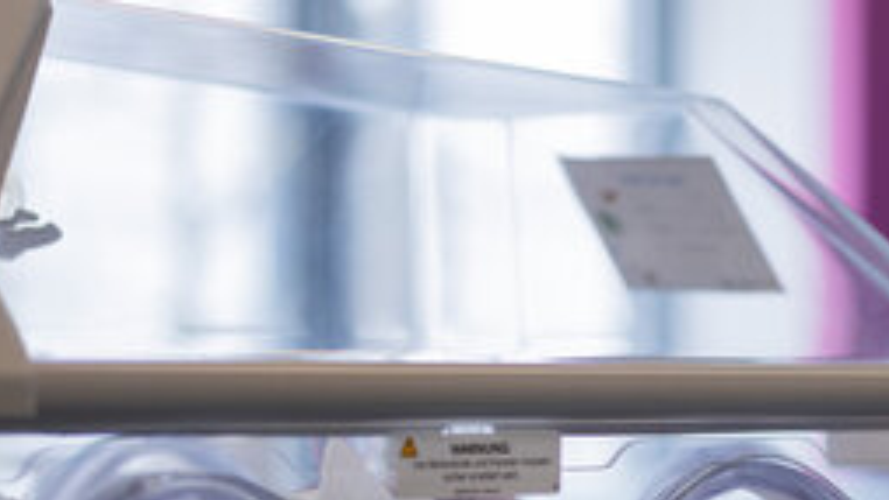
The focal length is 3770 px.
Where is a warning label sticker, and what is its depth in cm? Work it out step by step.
Pixel: (477, 463)
Endpoints: (397, 466), (558, 463)
Size in pixels = √((558 − 397)² + (466 − 463)²) = 161 px
Actual size ≈ 6.4 cm
Depth = focal length × actual size / size in pixels = 3770 × 6.4 / 161 = 149.9 cm
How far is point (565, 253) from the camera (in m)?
1.87
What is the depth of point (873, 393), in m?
1.62
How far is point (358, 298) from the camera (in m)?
2.01
